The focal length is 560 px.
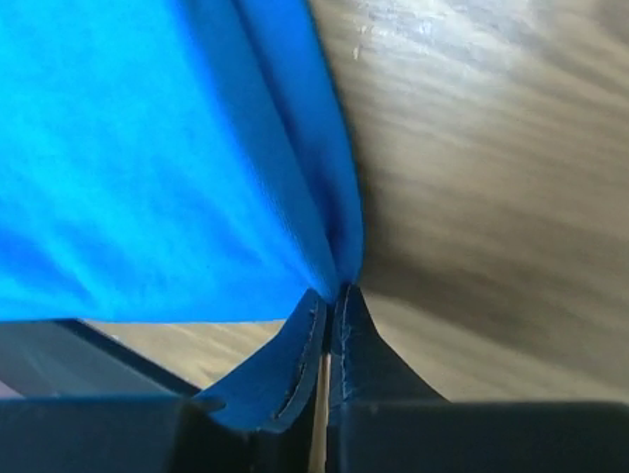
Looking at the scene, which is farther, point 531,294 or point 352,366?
point 531,294

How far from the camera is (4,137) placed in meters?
0.189

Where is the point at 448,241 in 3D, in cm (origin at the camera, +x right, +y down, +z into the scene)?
(3.2, 0.1, 13.0)

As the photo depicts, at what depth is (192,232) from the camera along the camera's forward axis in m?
0.161

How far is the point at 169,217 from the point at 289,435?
0.120 metres

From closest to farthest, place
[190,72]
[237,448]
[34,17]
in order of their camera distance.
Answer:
[237,448]
[190,72]
[34,17]

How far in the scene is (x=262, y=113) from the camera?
13.0 centimetres

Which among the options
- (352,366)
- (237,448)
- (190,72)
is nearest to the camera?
(237,448)

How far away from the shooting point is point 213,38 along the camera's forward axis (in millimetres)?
127

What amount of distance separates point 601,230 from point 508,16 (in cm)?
4.5

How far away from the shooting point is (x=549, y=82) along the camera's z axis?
3.80 inches

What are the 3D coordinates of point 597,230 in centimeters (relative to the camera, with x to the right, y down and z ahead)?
(5.6, -0.1, 10.6)

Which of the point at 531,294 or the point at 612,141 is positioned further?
the point at 531,294

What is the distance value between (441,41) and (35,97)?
127 mm

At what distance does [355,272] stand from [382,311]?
0.022m

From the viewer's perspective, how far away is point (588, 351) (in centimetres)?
12.3

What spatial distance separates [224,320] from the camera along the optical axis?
0.576 ft

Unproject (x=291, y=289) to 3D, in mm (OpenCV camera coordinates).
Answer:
(-6, 14, 154)

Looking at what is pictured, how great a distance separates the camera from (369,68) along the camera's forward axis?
11.7 centimetres

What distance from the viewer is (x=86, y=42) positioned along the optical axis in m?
0.149

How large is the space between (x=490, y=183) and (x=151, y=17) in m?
0.087

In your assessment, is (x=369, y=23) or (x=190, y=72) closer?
(x=369, y=23)

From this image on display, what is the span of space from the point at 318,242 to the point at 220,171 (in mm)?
32
